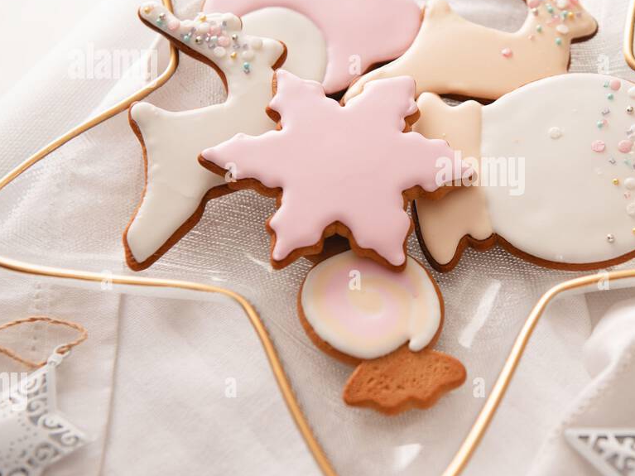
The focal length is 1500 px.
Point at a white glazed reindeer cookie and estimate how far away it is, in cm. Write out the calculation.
Pixel: (196, 127)
Edges: (140, 267), (237, 18)
Apparent size = sqrt((237 - 140)^2 + (267 - 18)^2) = 267 px
True size ≈ 8.5 cm
Depth = focal length * true size / apparent size = 1500 * 8.5 / 267 = 47.8 cm
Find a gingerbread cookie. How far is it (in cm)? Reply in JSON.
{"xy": [561, 173], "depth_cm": 48.6}
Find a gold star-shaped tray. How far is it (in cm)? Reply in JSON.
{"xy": [483, 287], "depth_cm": 48.2}
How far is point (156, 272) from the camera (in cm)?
46.9
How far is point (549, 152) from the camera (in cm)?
48.8
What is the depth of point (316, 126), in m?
0.471
